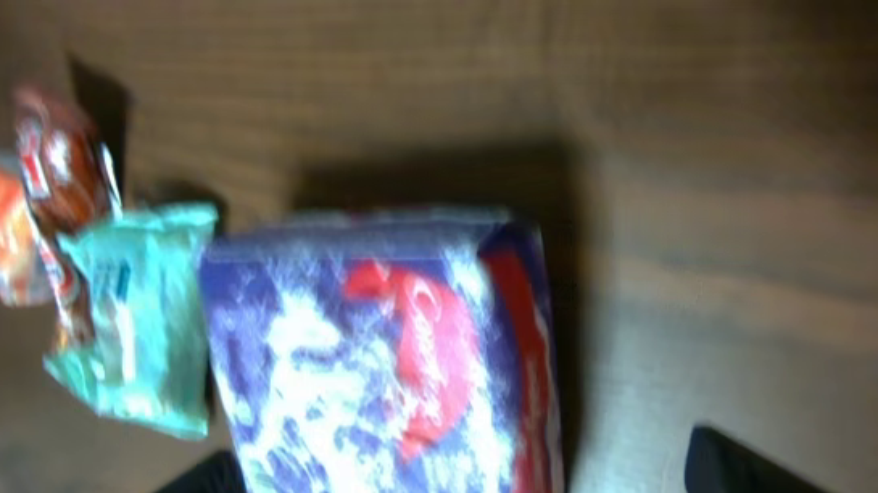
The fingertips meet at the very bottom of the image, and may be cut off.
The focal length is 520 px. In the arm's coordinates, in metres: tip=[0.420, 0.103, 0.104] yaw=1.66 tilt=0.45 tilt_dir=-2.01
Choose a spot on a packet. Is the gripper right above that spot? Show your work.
Packet: at (134, 372)
Going straight down, the gripper lands at: (533, 370)
Gap right in the picture ≈ -0.193 m
Gap up in the picture ≈ -0.036 m
Picture right, in the arm's axes = (cos(yaw), sin(yaw)) = (cos(1.66), sin(1.66)) = (-0.089, 0.996)
Picture up, in the arm's axes = (-sin(yaw), cos(yaw)) = (-0.996, -0.089)
Move = gap right × picture right + gap up × picture up = -0.193 × (-0.089, 0.996) + (-0.036) × (-0.996, -0.089) = (0.053, -0.189) m
Target = tip + move = (0.420, 0.103) + (0.053, -0.189) = (0.473, -0.086) m
Distance to move = √(0.053² + (-0.189)²) = 0.196 m
Lined up (within 0.02 m)? 0.196 ≥ 0.02, so no
